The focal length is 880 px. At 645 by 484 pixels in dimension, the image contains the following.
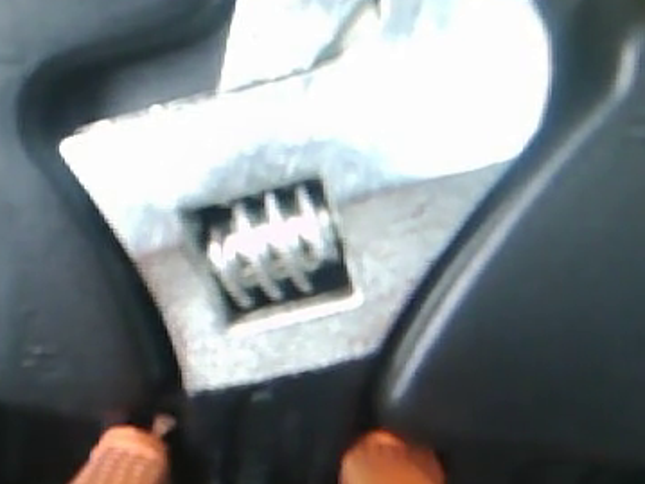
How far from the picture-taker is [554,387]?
0.102 metres

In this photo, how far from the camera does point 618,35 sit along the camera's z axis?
8.9 centimetres

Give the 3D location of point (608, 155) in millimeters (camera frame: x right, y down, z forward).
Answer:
(29, -9, 92)

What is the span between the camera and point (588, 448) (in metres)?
0.105

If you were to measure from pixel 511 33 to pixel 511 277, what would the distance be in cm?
2.6

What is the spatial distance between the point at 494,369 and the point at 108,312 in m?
0.044

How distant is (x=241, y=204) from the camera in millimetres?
95

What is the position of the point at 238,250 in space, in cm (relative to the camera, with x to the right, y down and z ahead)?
(-0.9, 0.1, 9.5)

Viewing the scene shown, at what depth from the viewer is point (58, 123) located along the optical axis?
3.58 inches

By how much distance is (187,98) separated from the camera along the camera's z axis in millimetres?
91

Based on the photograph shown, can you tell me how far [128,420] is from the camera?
104 millimetres

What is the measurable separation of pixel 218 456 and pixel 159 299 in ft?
0.070

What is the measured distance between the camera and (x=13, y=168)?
3.58 inches

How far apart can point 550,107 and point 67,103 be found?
0.050 meters

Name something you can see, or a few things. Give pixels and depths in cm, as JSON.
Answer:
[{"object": "adjustable wrench", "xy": [297, 188], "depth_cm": 9.4}]
